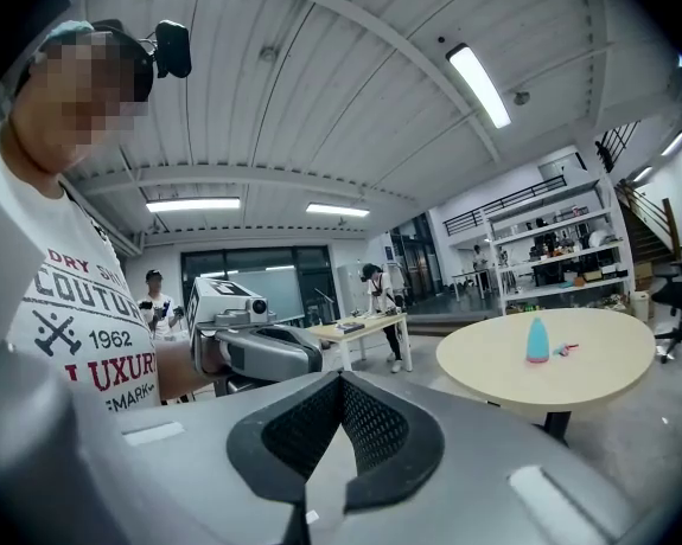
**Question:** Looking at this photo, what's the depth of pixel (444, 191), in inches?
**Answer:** 123.7

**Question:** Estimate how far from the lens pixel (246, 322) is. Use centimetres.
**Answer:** 18.4

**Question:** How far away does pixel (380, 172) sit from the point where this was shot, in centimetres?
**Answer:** 259.7

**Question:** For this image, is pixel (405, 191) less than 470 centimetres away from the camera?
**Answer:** Yep.

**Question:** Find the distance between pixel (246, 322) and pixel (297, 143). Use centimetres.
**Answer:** 225.3

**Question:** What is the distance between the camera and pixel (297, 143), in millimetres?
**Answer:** 1793

